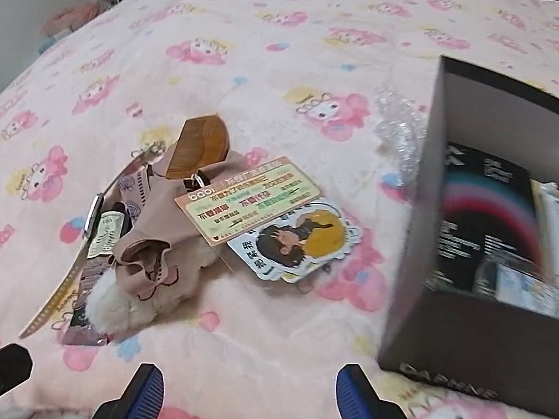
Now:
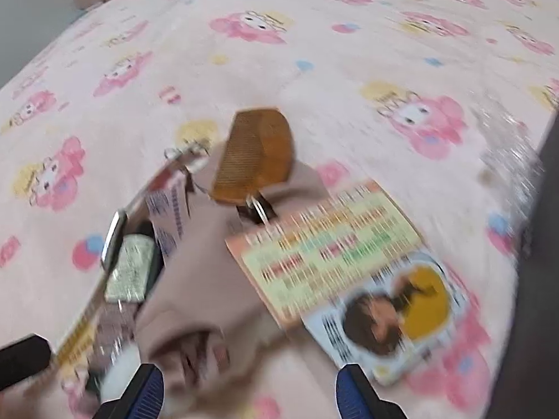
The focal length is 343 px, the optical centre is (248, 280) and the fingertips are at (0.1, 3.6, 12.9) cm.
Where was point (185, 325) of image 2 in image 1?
[145, 239]
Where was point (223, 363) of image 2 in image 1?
[173, 277]
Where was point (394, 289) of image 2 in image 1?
[297, 223]
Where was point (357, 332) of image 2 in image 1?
[268, 250]
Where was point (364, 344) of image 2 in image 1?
[275, 258]
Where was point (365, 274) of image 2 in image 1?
[275, 214]
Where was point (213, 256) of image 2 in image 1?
[166, 208]
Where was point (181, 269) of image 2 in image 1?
[143, 218]
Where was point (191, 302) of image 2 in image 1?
[149, 231]
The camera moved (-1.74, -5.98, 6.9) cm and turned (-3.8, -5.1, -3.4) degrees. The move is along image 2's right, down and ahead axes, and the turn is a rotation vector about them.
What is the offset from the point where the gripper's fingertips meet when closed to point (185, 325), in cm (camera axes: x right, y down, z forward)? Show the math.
In image 1: (145, 239)
Lens distortion: small
With the camera's turn undone = (145, 239) rotated by (3.8, 5.1, 3.4) degrees = (180, 212)
Disparity in y = 212 − 325 = -113 px
Pixels from centre = 212 − 280 = -68 px
Depth = (focal length × move down − pixels from centre × move ahead) / disparity = (343 × (-5.98) − (-68) × 6.9) / (-113) = (-2051.14 − (-469.2)) / (-113) = -1581.94 / (-113) = 14.0 cm
Right of the camera = (x − centre x) × depth / focal length = (185 − 248) × 14.0 / 343 = -2.6 cm
Down from the camera = (y − centre y) × depth / focal length = (325 − 280) × 14.0 / 343 = 1.8 cm
Offset = (right, down, depth) − fingertips = (-2.6, 1.8, 14.0) − (0.1, 3.6, 12.9) = (-2.7, -1.8, 1.1) cm
Is that point where the fingertips would close? no
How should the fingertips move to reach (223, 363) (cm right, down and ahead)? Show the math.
In image 1: (173, 277)
Lens distortion: small
With the camera's turn undone = (173, 277) rotated by (3.8, 5.1, 3.4) degrees = (205, 251)
Disparity in y = 251 − 363 = -112 px
Pixels from centre = 251 − 280 = -29 px
Depth = (focal length × move down − pixels from centre × move ahead) / disparity = (343 × (-5.98) − (-29) × 6.9) / (-112) = (-2051.14 − (-200.1)) / (-112) = -1851.04 / (-112) = 16.5 cm
Right of the camera = (x − centre x) × depth / focal length = (223 − 248) × 16.5 / 343 = -1.2 cm
Down from the camera = (y − centre y) × depth / focal length = (363 − 280) × 16.5 / 343 = 4.0 cm
Offset = (right, down, depth) − fingertips = (-1.2, 4.0, 16.5) − (0.1, 3.6, 12.9) = (-1.3, 0.4, 3.6) cm
Is that point where the fingertips would close? no
